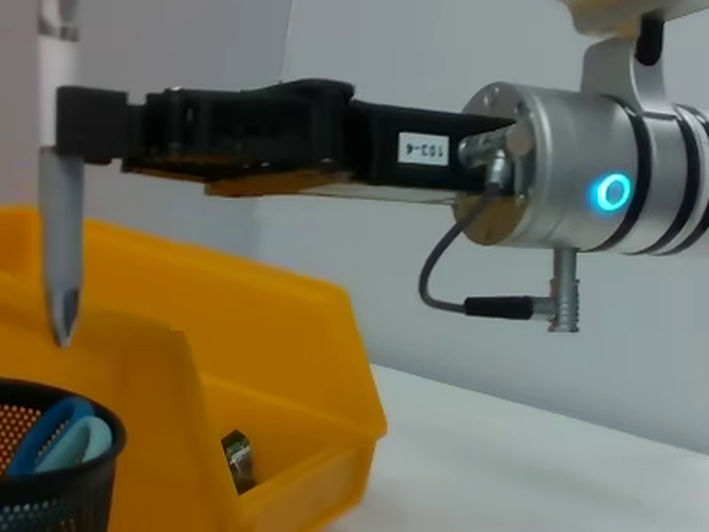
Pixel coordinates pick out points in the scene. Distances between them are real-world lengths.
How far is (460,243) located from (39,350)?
468mm

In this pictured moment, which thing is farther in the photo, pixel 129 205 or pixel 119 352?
pixel 129 205

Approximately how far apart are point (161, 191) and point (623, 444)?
1.213ft

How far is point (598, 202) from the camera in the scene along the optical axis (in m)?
0.340

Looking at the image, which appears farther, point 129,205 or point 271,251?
point 271,251

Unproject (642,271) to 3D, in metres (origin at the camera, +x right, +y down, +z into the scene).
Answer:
(0.213, 0.004, 0.790)

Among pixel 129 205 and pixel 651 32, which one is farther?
pixel 129 205

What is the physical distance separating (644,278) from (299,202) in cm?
27.9

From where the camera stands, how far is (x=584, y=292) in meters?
0.806

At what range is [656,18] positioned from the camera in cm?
35.4

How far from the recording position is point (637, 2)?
348 millimetres

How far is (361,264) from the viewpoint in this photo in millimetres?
865

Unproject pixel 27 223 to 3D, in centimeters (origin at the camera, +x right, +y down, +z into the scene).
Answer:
(-16.7, -2.1, 56.3)

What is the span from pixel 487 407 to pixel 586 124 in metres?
0.478

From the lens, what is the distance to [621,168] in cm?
34.1

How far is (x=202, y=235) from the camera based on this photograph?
816 millimetres

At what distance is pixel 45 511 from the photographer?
28.6 centimetres

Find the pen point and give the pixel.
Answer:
(62, 301)
